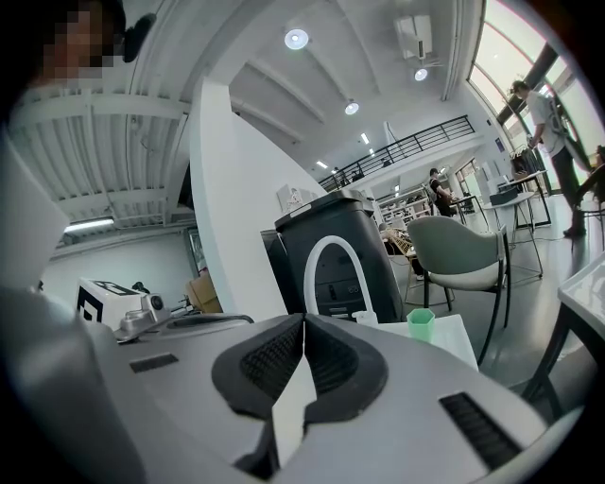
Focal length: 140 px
### The faucet seen at (337, 241) — depth (centimeters)? A rough figure will do. Just the number.
28

### Has pixel (300, 282) got more than 50 centimetres of space between it and the camera?
yes

### Camera-wise, pixel (237, 239) or pixel (280, 168), which is closer?
pixel (237, 239)

### Pixel (402, 173) closer than 210 centimetres to the lens?
no

### Based on this photo, what's the distance between pixel (402, 173) and pixel (208, 197) (centimeters)? A rough figure will do. Just the number.
562

### Looking at this photo, what's the depth of pixel (208, 197) (centimeters)? A rough figure will do. Just the number.
53

